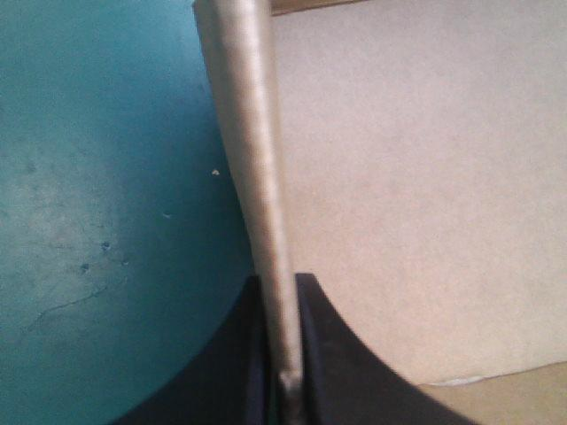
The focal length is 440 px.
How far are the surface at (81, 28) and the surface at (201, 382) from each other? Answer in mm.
163 mm

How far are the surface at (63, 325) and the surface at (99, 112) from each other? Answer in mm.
99 mm

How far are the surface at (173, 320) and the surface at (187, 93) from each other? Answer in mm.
105 mm

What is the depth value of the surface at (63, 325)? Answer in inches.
8.0 in

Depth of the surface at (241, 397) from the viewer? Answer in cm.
6.4 cm

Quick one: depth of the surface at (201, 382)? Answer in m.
0.069 m

